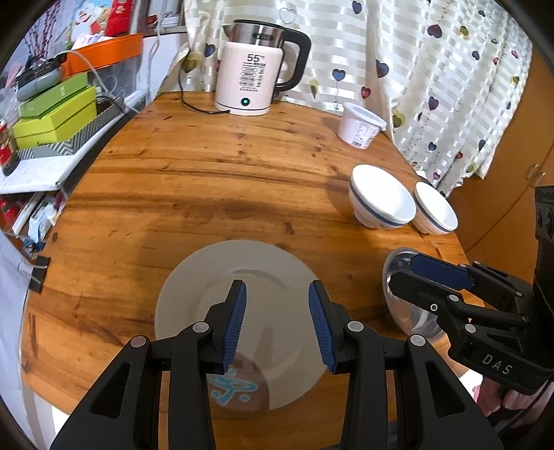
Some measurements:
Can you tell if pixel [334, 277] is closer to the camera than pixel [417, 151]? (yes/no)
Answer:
Yes.
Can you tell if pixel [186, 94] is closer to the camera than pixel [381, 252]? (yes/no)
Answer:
No.
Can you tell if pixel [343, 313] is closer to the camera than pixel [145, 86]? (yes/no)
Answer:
Yes.
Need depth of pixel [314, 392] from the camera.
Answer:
156 mm.
